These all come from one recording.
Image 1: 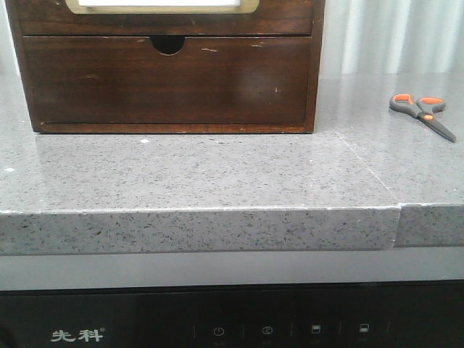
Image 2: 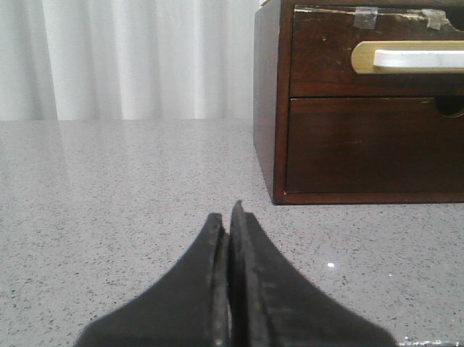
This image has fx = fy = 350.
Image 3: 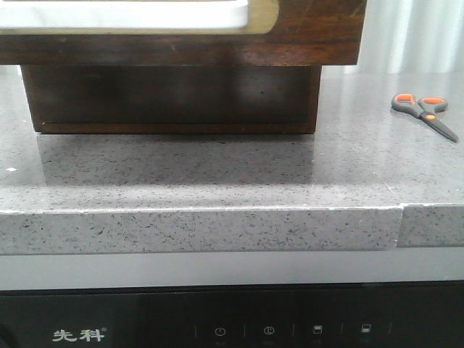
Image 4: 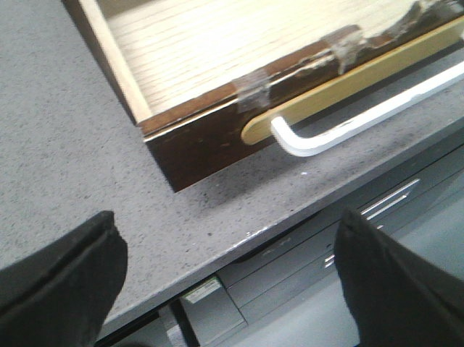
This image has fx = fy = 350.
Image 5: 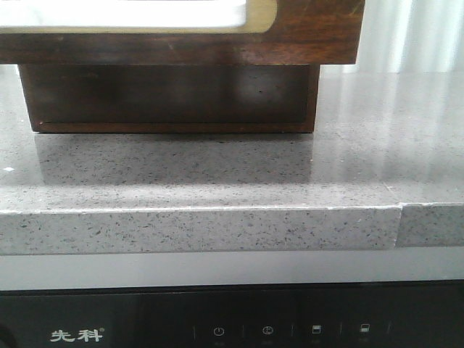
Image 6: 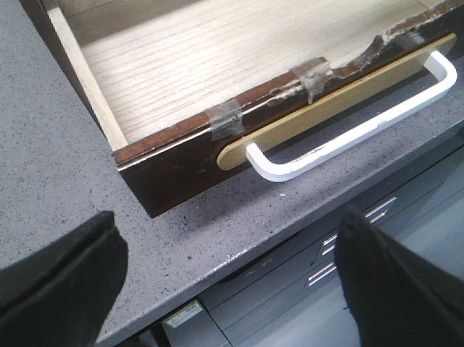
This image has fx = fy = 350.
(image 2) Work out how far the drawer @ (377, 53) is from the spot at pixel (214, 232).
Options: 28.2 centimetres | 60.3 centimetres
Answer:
28.2 centimetres
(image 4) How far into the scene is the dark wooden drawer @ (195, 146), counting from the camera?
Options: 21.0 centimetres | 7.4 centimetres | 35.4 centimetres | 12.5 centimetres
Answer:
21.0 centimetres
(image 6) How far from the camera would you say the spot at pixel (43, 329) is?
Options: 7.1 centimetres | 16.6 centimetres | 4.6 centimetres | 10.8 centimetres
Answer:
7.1 centimetres
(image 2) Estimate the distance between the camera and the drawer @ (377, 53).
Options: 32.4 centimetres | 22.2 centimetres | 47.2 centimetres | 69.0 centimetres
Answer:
32.4 centimetres
